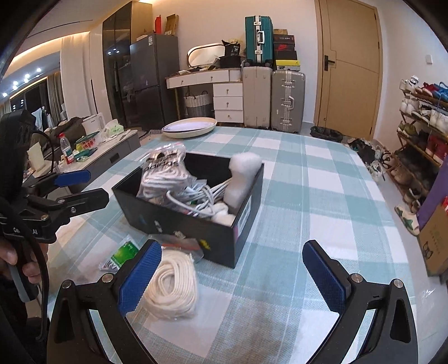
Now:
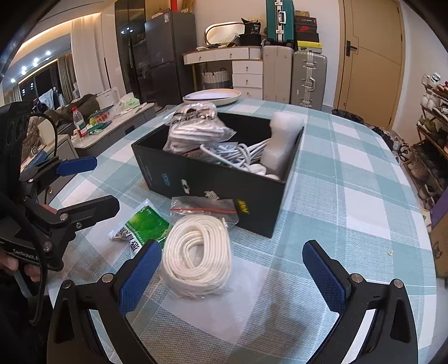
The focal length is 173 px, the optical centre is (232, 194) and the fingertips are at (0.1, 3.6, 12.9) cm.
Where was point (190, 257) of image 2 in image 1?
[165, 286]
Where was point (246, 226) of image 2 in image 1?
[212, 259]
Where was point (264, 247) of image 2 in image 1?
[227, 276]
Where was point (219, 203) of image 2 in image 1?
[186, 241]
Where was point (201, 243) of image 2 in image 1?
[173, 274]
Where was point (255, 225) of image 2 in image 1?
[218, 259]
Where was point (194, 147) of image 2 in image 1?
[162, 193]
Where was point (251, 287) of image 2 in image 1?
[216, 311]
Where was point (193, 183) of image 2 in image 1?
[164, 224]
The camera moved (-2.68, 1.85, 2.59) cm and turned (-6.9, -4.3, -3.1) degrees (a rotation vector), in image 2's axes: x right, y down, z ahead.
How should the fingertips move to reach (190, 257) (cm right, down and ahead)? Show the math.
Same point in image 1: (165, 286)
Lens distortion: too large to triangulate
Depth ≈ 14.4 cm
Right of the camera ≈ -3.7 cm
Down from the camera ≈ 5.7 cm
Offset = (right, down, depth) − fingertips = (-3.7, 5.7, 14.4) − (0.1, 3.6, 12.9) = (-3.8, 2.1, 1.5) cm
Between the fingers? no
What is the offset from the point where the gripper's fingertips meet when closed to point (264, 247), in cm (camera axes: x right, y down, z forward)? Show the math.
Same point in image 1: (227, 276)
Lens distortion: small
With the camera's turn undone = (227, 276) rotated by (6.9, 4.3, 3.1) degrees = (236, 252)
Disparity in x = 236 − 264 = -28 px
Pixels from centre = 236 − 232 = 4 px
Depth = (focal length × move right − pixels from centre × move ahead) / disparity = (173 × (-2.68) − 4 × 2.59) / (-28) = (-463.64 − 10.36) / (-28) = -474 / (-28) = 16.9 cm
Right of the camera ≈ 3.3 cm
Down from the camera ≈ 5.5 cm
Offset = (right, down, depth) − fingertips = (3.3, 5.5, 16.9) − (0.1, 3.6, 12.9) = (3.2, 1.9, 4.0) cm
Between the fingers? no
